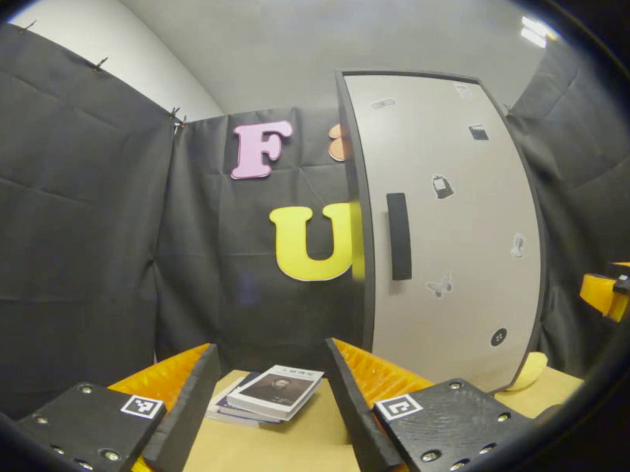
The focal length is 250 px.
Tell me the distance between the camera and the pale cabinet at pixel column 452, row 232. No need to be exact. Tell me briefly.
Around 405 millimetres.
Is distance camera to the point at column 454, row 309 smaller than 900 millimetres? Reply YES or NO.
YES
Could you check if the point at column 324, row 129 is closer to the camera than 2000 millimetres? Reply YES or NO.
YES
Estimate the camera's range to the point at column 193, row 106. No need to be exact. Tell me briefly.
Maybe 1991 millimetres.
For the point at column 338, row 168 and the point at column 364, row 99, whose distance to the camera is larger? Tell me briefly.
The point at column 338, row 168 is further away.
